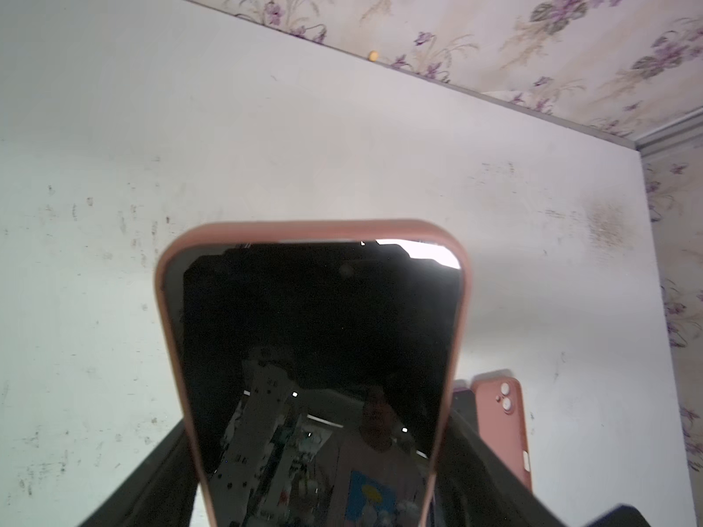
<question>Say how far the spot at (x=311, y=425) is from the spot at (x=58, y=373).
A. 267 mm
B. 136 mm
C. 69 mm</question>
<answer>A</answer>
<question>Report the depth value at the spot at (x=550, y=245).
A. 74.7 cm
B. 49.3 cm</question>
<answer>B</answer>
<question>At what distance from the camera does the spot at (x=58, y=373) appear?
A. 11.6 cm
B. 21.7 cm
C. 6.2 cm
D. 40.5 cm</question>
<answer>B</answer>
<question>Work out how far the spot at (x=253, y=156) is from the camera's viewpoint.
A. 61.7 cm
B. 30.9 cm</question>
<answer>B</answer>
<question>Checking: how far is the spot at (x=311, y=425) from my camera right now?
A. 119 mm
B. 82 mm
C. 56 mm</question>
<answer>B</answer>
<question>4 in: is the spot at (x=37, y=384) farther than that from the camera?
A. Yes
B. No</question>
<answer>A</answer>
